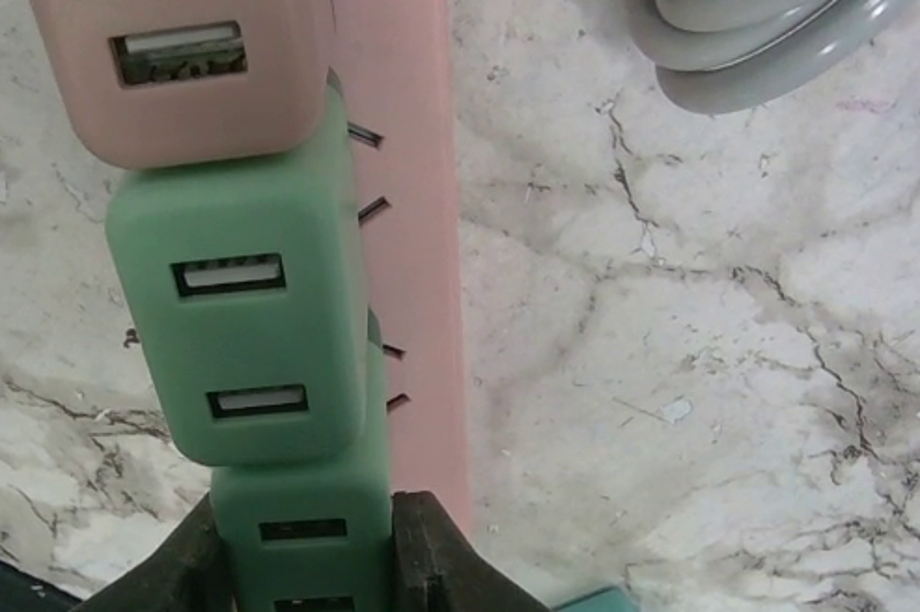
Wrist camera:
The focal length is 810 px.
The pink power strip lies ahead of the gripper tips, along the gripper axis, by 2.6 centimeters.
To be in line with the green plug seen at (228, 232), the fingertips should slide 0.7 centimeters left.
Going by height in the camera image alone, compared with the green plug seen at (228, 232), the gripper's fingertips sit lower.
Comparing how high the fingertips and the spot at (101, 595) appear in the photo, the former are higher.
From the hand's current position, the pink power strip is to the right.
